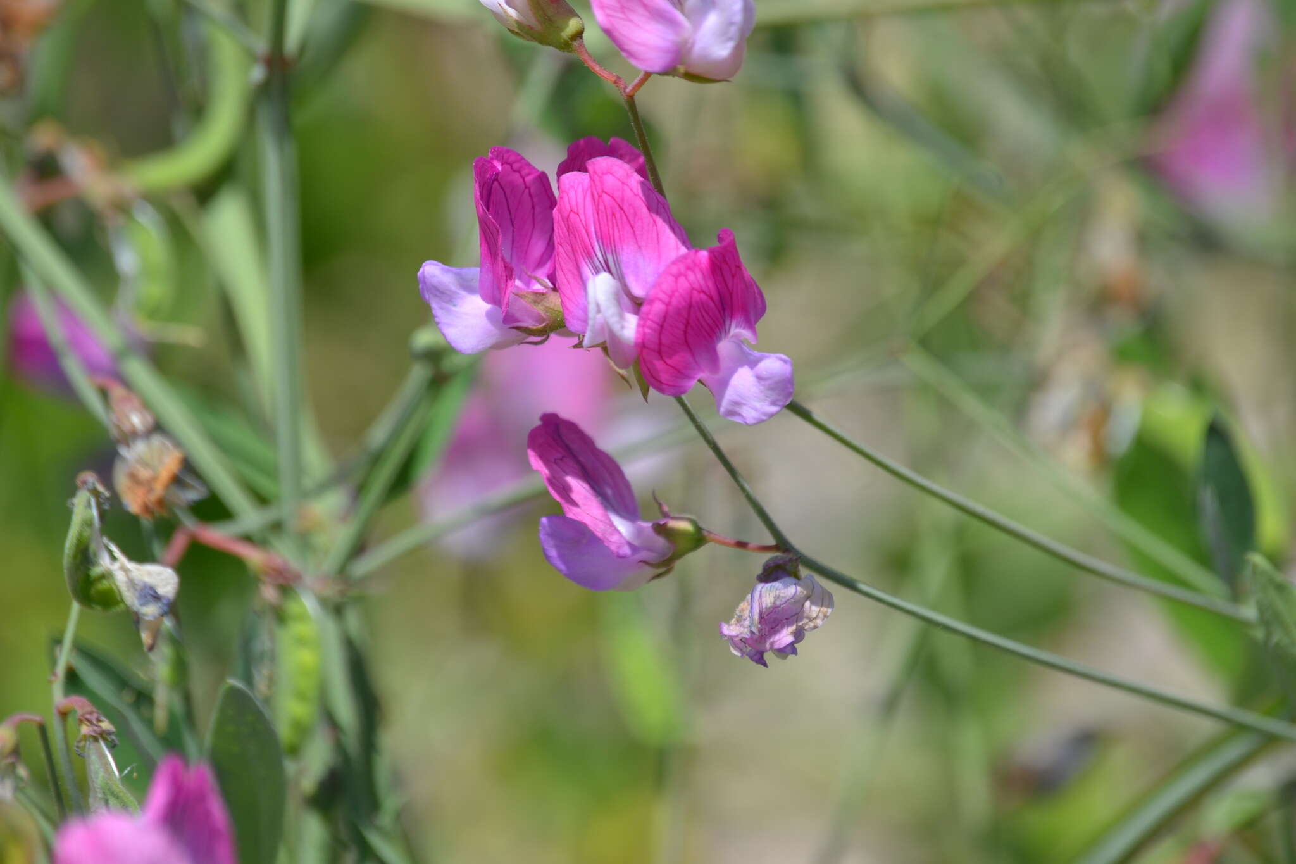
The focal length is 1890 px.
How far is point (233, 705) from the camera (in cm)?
19.5
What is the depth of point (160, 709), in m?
0.225
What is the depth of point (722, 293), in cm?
19.1
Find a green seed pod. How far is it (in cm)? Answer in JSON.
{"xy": [295, 673], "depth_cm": 22.4}
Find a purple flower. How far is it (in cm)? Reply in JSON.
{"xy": [610, 250], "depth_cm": 19.0}
